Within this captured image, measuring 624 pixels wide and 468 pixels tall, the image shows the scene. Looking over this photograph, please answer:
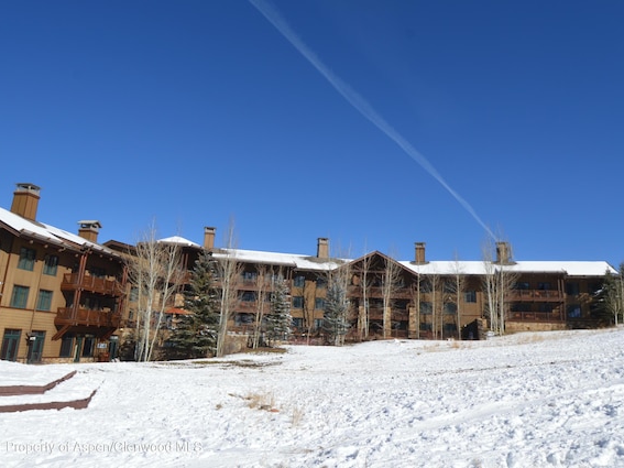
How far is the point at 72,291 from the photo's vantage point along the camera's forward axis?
3486 cm

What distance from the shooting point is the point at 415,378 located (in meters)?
16.5

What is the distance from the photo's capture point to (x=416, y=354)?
28.2 metres

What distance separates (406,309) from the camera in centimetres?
4700

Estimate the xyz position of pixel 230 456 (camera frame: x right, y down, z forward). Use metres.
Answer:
(-1.28, 3.51, 7.26)

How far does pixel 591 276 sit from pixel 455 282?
13164mm

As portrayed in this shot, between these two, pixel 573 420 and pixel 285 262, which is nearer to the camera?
pixel 573 420

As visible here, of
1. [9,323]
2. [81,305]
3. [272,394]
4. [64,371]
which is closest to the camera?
[272,394]

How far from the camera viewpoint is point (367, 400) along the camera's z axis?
39.5 feet

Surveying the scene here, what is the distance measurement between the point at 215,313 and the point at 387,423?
97.9 feet

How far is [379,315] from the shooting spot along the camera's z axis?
4552cm

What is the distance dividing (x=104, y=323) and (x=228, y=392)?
25.5 meters

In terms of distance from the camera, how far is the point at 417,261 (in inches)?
2064

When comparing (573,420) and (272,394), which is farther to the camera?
(272,394)

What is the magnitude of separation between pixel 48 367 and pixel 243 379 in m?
8.40

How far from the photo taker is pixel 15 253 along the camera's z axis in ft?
99.3

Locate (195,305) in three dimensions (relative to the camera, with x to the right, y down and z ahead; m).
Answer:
(-9.36, 5.76, 37.03)

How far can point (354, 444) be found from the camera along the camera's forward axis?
7447mm

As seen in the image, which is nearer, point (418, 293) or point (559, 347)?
point (559, 347)

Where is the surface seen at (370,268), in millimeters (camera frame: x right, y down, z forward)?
(6144, 3606, 48305)

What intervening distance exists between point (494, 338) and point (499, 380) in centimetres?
2407

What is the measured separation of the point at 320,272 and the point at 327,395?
33760mm

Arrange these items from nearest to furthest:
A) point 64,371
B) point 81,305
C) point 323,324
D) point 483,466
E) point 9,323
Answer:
point 483,466 → point 64,371 → point 9,323 → point 81,305 → point 323,324
